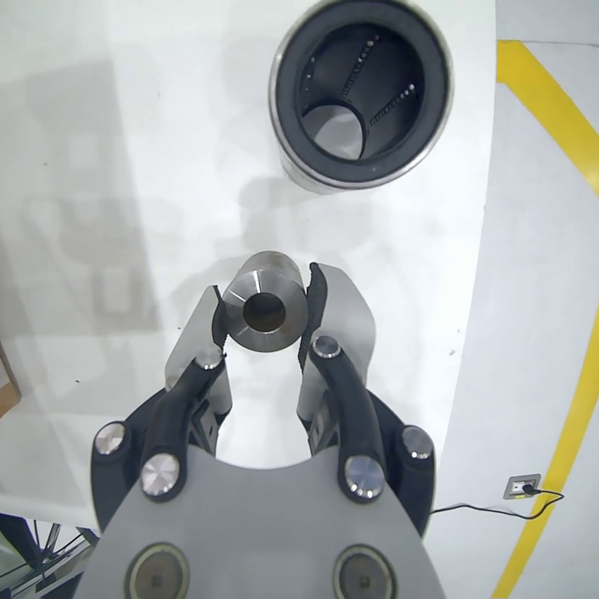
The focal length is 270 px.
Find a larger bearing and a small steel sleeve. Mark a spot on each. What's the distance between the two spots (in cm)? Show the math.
Larger bearing: at (361, 92), depth ≈ 10.7 cm
Small steel sleeve: at (267, 308), depth ≈ 11.4 cm
Difference across the image ≈ 9.7 cm
Depth difference = 11.4 − 10.7 = 0.7 cm
Distance = √(difference across the image² + depth difference²) = √(9.7² + 0.7²) = 9.7 cm
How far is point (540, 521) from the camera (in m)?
0.929
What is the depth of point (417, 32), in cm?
6.4
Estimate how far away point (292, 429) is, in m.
0.200
